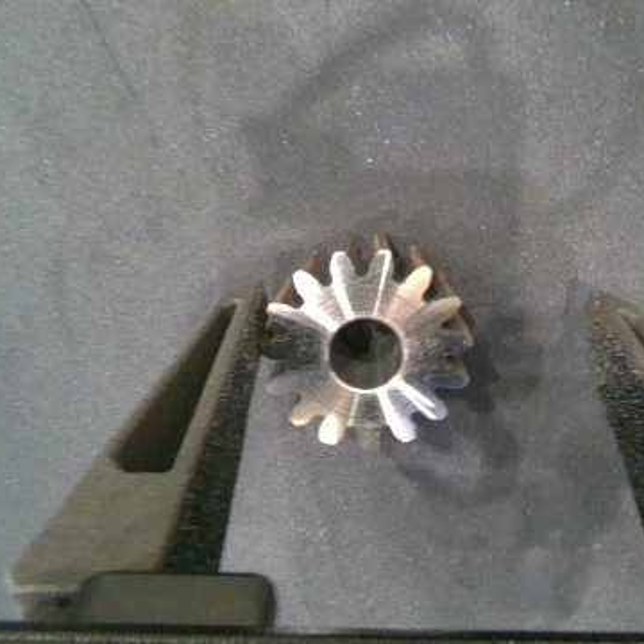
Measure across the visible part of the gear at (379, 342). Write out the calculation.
Real size: about 3.6 cm
Edge pixels: (287, 342), (471, 342)
Apparent size = 471 - 287 = 184 px
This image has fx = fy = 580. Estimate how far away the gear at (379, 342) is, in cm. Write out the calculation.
Depth = focal length * real size / apparent size = 580 * 3.6 / 184 = 11.3 cm
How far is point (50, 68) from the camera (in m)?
0.124
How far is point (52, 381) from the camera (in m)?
0.143
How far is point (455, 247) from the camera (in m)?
0.136
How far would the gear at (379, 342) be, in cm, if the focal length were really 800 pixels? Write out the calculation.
Depth = focal length * real size / apparent size = 800 * 3.6 / 184 = 15.7 cm
